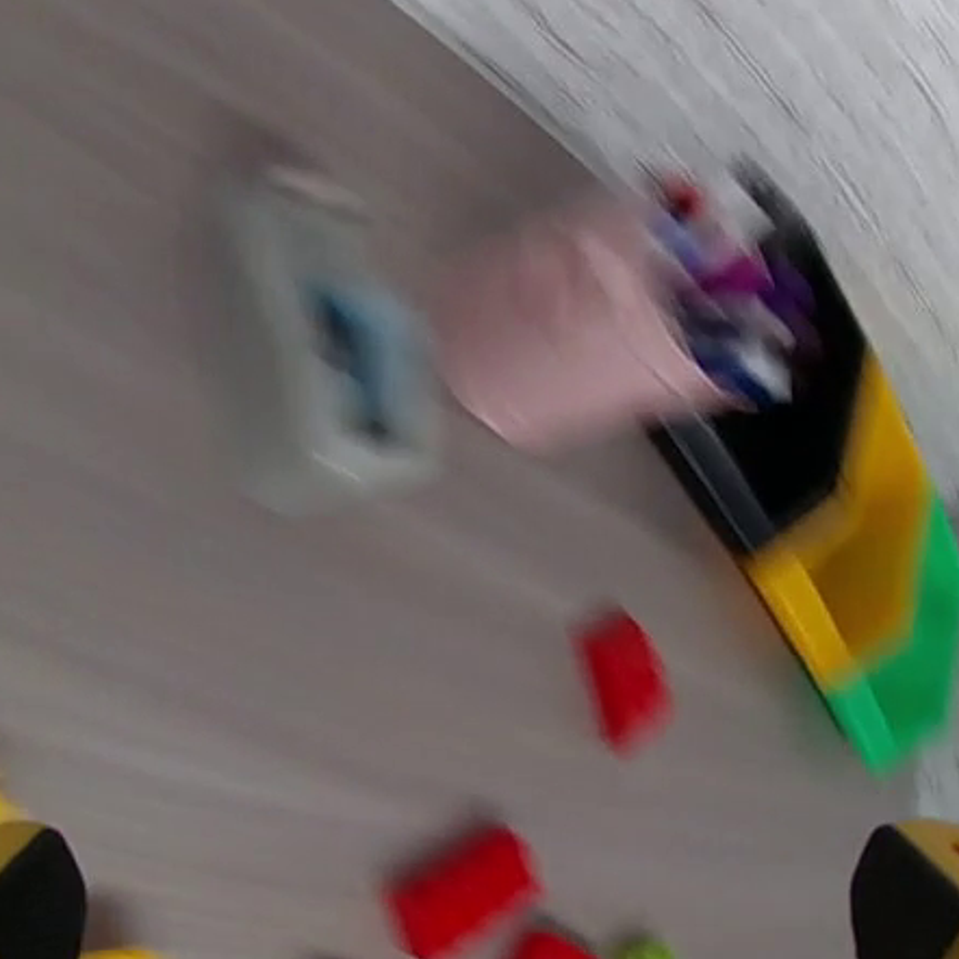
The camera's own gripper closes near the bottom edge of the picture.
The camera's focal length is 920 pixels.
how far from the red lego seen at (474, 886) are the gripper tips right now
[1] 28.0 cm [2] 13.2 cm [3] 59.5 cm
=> 1
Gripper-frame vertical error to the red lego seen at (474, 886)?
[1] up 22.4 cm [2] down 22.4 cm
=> 2
